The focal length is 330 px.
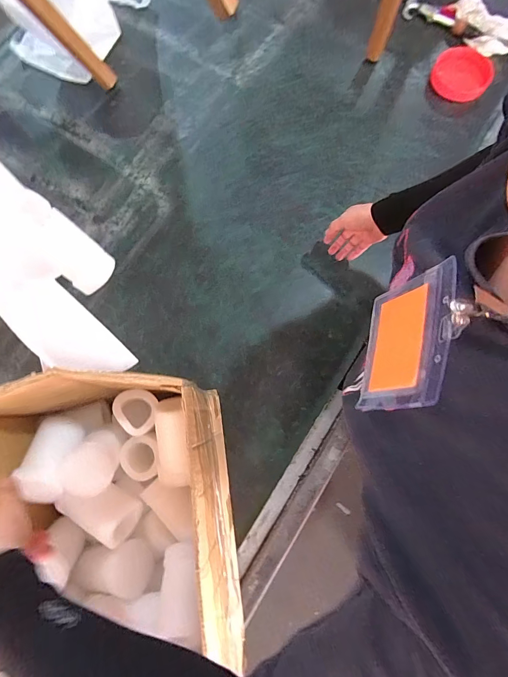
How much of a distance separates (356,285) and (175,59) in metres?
0.745

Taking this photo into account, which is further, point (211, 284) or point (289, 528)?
point (211, 284)

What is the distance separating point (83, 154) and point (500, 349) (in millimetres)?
951

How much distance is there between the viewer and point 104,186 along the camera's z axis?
0.783 metres

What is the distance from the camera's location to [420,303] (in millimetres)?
245

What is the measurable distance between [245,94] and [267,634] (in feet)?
5.290

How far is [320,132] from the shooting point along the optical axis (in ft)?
2.715

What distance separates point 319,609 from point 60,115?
169.8 cm

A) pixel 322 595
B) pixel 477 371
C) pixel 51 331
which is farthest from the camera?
pixel 322 595

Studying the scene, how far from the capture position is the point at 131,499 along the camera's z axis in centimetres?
47.9

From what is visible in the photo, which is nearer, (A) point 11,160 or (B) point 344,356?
(B) point 344,356

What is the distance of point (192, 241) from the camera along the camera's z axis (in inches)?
29.98

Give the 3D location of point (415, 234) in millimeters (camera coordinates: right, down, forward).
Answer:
(135, -87, 286)

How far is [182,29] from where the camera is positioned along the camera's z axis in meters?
0.889

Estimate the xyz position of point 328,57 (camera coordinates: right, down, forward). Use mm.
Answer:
(188, -718, 870)

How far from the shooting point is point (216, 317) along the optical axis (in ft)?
2.374

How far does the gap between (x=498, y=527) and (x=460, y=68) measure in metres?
1.121

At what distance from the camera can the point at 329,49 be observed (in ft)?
2.881

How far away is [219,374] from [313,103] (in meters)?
0.712

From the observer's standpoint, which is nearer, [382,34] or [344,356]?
[344,356]

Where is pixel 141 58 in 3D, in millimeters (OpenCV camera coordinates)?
(-295, -724, 860)

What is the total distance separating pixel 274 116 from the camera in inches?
32.48

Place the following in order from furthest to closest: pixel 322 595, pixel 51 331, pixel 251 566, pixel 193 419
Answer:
pixel 322 595
pixel 251 566
pixel 51 331
pixel 193 419
